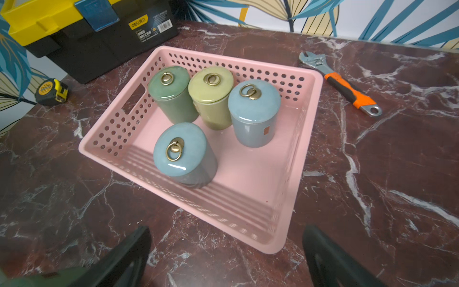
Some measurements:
Which of the blue tea canister at (254, 101) or the pink basket at (246, 202) would be the wrong answer to 'which is smaller in real life?'
Return JSON.
Answer: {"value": "the pink basket"}
To photograph it on a seamless paper sweep, which of the pink basket at (246, 202) or the blue tea canister at (254, 101) would need the shorter sheet? Return JSON.
Answer: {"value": "the blue tea canister"}
